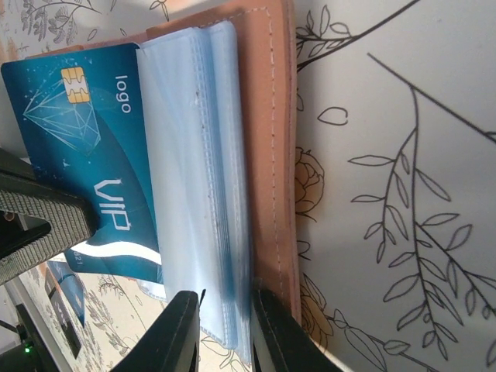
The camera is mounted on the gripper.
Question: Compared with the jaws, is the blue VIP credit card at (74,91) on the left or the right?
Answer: left

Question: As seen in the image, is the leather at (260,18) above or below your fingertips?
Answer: above

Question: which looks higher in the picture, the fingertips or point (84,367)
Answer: the fingertips

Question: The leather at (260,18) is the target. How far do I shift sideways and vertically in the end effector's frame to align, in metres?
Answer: right: 0.006, then up: 0.074

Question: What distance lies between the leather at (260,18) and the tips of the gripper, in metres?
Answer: 0.075

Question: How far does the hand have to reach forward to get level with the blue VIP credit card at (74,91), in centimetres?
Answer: 3.7

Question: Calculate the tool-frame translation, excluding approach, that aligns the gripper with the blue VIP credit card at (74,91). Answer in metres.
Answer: left: 0.051, then up: 0.054

